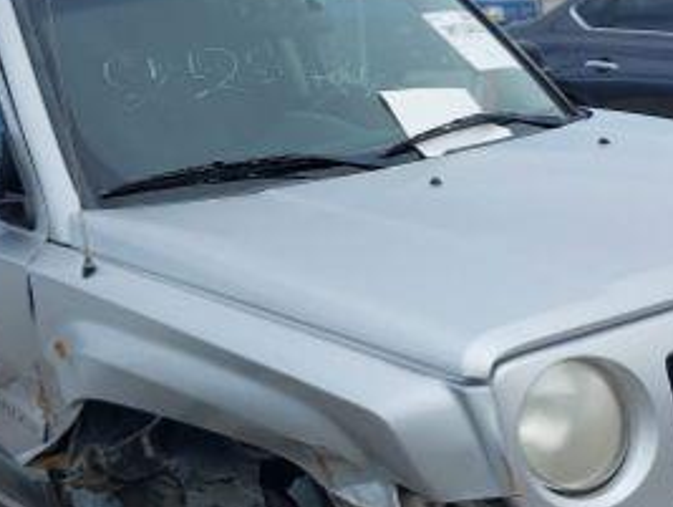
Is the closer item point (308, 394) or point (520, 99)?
point (308, 394)

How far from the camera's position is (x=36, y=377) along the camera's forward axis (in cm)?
343

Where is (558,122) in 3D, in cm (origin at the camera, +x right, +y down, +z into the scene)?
(66, -39, 416)

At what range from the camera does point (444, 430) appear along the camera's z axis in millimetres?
2472

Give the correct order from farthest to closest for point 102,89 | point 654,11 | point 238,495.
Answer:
point 654,11
point 102,89
point 238,495

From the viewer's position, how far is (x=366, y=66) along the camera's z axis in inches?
157

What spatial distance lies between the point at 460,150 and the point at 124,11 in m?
0.99

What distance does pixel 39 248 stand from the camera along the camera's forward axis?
3.38m

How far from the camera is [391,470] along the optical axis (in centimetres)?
253

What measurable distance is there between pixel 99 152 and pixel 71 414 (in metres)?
0.66

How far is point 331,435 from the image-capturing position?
2608 millimetres

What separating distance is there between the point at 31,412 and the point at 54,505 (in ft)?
0.94

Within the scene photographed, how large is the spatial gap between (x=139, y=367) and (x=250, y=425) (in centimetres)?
37

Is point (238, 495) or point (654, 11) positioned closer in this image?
point (238, 495)

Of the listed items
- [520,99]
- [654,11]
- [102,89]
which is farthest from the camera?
[654,11]

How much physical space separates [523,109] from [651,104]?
15.8ft

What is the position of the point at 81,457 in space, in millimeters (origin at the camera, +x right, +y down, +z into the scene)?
(-620, 497, 3293)

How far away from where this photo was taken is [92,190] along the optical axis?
3.37 meters

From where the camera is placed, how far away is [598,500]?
2560mm

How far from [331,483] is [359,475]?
0.26 ft

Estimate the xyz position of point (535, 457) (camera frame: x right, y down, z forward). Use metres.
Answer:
(0.37, 0.38, 2.53)

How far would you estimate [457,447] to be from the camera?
247cm
